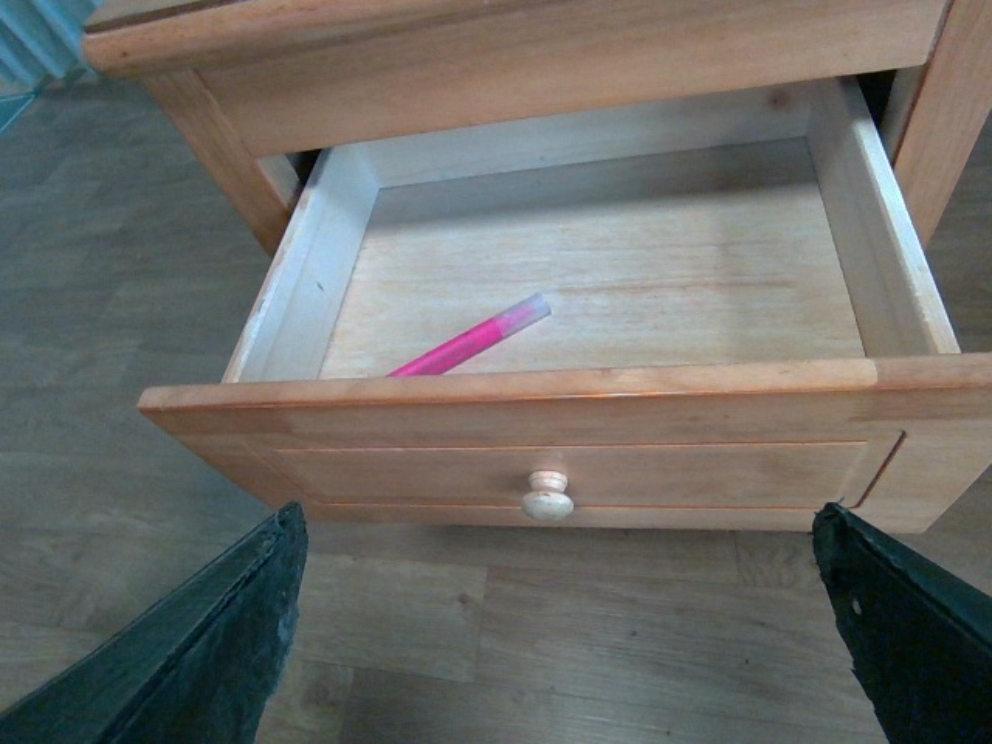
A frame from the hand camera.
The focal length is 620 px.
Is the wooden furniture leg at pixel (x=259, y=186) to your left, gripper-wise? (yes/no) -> yes
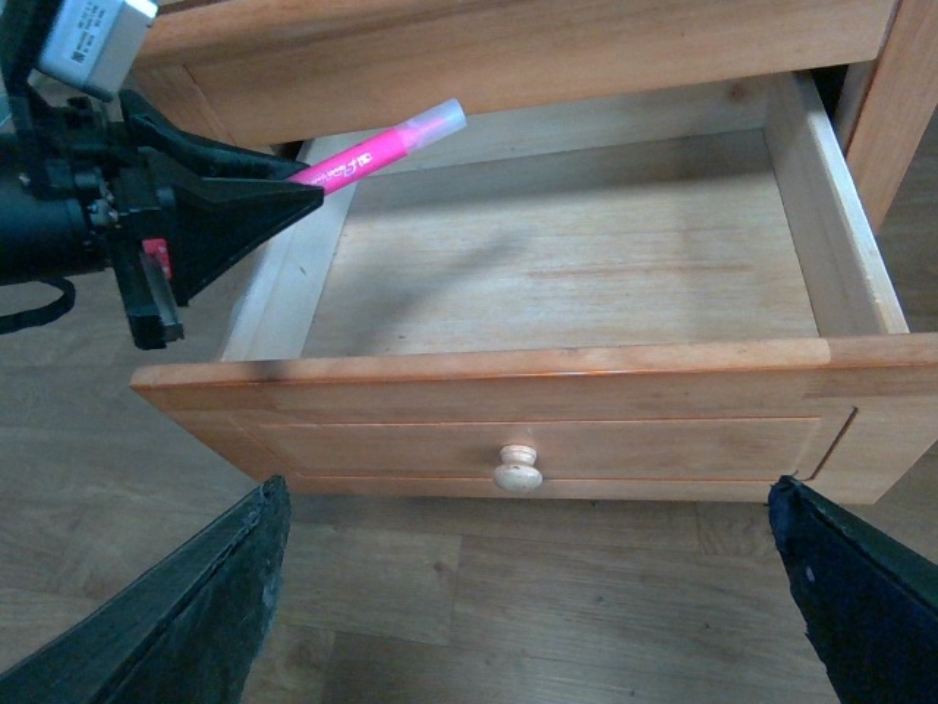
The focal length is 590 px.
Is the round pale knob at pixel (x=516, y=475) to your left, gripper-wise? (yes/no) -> no
